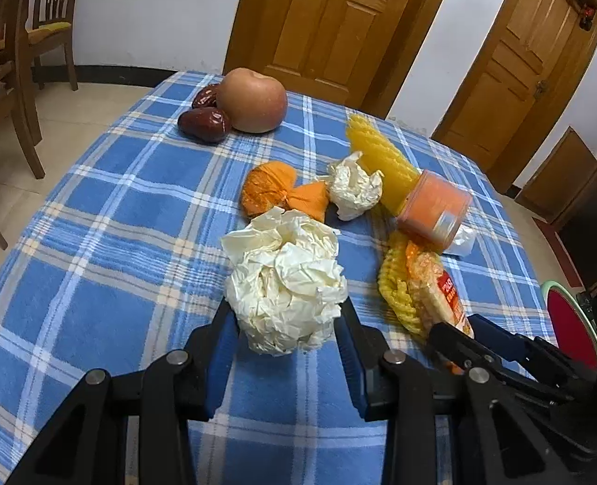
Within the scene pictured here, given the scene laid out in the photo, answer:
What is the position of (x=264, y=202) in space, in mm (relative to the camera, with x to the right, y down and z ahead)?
(-24, -28, 201)

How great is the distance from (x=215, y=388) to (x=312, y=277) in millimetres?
49

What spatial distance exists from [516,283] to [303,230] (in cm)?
30.5

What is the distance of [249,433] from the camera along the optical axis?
0.119 metres

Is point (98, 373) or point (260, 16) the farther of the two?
point (260, 16)

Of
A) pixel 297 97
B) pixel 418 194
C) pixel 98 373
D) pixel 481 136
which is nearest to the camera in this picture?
pixel 98 373

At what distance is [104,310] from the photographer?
132 mm

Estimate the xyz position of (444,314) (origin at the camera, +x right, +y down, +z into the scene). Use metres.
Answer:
(0.093, 0.047, 0.163)

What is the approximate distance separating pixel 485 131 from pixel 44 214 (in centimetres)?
241.6

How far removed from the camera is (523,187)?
1.881 m

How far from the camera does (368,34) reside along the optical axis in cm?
130.8

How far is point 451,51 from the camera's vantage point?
1.156 m

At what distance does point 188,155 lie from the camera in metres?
0.232

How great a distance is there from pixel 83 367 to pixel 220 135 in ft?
0.710

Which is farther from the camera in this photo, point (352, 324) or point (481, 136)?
point (481, 136)

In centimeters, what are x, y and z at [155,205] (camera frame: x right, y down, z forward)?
(-10.4, -2.6, 18.9)

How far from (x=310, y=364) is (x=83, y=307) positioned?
0.135 meters

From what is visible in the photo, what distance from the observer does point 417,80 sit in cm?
132.5

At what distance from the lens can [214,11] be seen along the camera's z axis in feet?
3.403

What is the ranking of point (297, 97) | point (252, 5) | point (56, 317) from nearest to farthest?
point (56, 317) < point (297, 97) < point (252, 5)

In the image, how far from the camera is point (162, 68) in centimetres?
125.5

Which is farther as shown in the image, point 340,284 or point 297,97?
point 297,97

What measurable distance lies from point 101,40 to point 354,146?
1.772m
